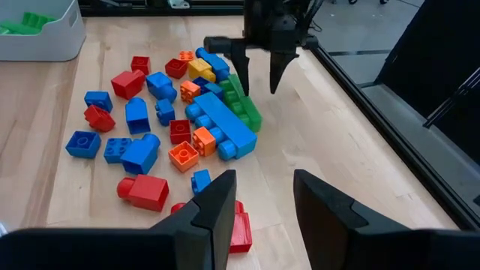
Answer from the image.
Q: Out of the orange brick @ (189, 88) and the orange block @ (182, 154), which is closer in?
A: The orange block
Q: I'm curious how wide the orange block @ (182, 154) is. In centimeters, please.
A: 4cm
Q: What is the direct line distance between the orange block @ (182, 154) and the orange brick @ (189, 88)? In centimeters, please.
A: 13cm
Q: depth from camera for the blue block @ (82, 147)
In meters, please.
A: 0.34m
